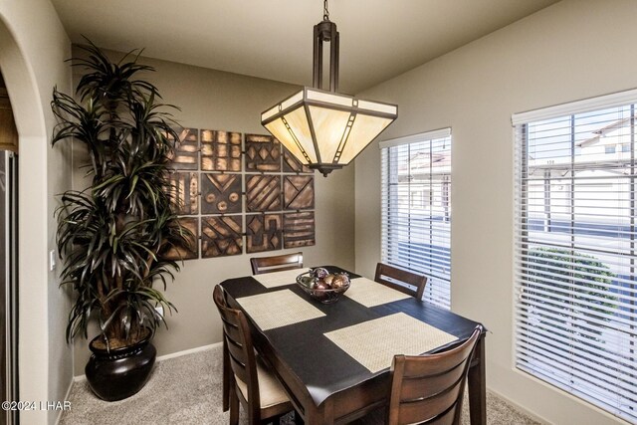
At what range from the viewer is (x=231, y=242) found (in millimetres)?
3250

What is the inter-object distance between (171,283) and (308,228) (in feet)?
4.98

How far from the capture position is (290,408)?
64.5 inches

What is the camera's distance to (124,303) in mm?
2383

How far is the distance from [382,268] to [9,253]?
7.61 feet

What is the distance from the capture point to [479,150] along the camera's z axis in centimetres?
253

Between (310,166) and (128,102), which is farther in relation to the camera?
(128,102)

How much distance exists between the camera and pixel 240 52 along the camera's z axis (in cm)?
276

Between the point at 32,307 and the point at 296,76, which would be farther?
the point at 296,76

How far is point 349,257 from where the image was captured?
13.4 feet

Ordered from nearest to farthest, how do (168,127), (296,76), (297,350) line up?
(297,350), (168,127), (296,76)

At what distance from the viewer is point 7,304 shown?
1724mm

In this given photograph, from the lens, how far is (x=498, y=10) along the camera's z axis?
213 cm

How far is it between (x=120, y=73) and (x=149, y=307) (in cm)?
183

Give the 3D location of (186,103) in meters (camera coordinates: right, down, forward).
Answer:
(-1.24, -1.03, 3.02)

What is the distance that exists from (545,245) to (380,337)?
57.8 inches

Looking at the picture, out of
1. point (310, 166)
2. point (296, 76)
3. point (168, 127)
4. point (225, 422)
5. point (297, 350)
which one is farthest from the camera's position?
point (296, 76)

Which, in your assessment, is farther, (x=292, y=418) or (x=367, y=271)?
(x=367, y=271)

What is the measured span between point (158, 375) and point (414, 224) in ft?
8.76

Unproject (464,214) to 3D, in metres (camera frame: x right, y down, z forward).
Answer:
(1.21, 0.02, 2.67)

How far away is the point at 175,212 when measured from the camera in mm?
2953

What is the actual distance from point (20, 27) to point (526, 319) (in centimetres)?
342

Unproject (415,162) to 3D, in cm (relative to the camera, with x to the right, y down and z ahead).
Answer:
(96, -49, 317)
